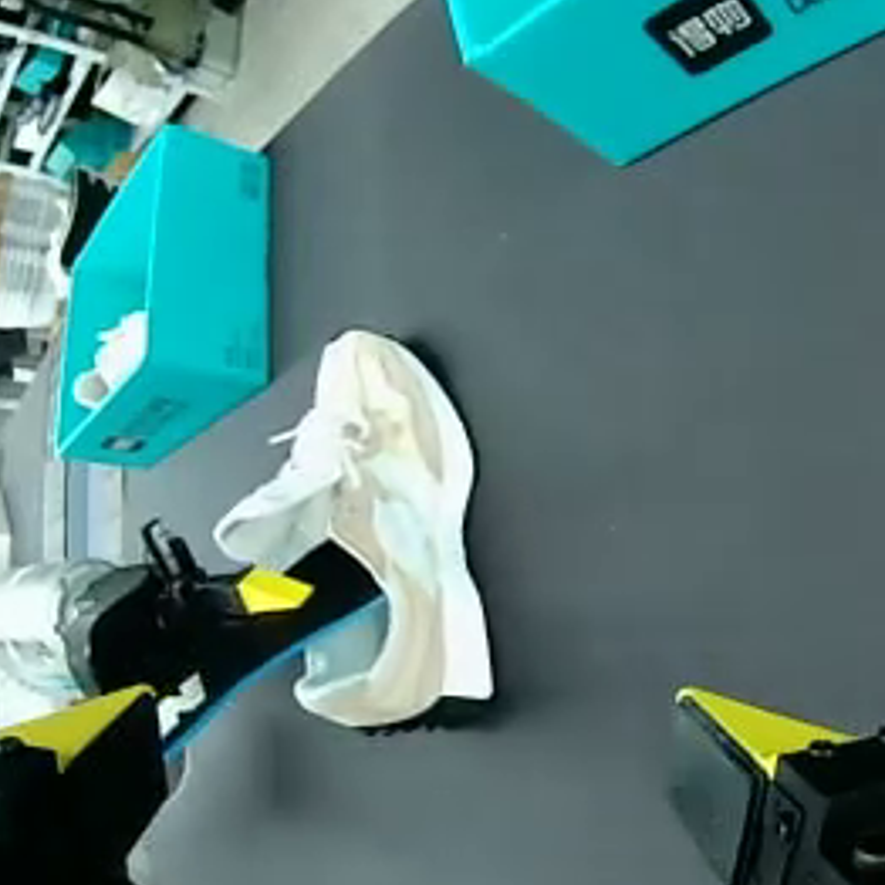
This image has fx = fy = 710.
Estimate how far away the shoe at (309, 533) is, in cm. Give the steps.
Physical span ≈ 16.0 cm
Opposite edges: (217, 541), (460, 521)
Span in the image = √((460 − 217)² + (541 − 521)²) = 244 px
Distance = focal length × physical span / span in the image = 710 × 16.0 / 244 = 46.6 cm
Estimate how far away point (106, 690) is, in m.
0.40
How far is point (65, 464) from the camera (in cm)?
142.2
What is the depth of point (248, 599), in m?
0.42
